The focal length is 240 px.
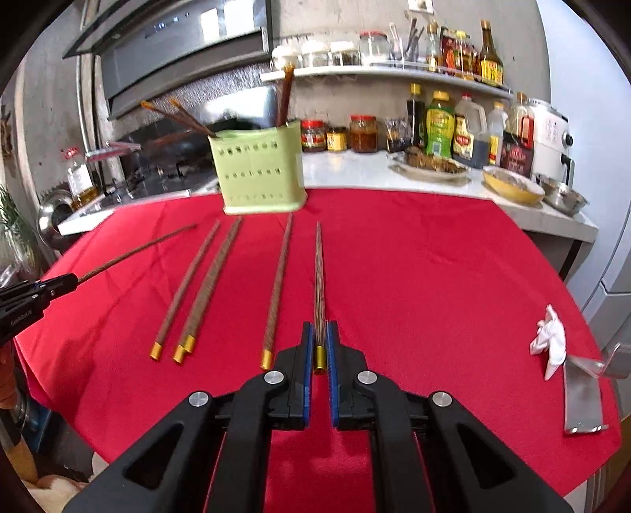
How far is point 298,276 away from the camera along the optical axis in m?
0.253

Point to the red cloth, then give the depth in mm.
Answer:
[414,276], 239 mm

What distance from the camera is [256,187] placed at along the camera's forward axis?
362 millimetres

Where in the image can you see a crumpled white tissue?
[550, 341]

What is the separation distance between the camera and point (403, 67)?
49.4cm

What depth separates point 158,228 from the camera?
0.381m

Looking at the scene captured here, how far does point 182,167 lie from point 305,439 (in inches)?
31.20

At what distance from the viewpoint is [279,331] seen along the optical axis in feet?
0.647

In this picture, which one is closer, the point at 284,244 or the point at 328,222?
the point at 284,244

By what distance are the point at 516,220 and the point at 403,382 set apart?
0.510 metres

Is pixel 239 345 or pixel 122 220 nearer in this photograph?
pixel 239 345

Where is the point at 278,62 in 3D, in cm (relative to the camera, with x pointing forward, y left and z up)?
(54.1, 12.3, 63.6)

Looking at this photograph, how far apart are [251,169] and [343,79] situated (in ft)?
1.952

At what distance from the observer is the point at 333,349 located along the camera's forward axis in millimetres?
93

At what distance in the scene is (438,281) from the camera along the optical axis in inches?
9.09

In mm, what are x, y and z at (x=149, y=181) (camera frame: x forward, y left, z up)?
(717, 642, 333)

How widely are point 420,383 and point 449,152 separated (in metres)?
0.797

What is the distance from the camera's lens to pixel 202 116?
75.6 centimetres
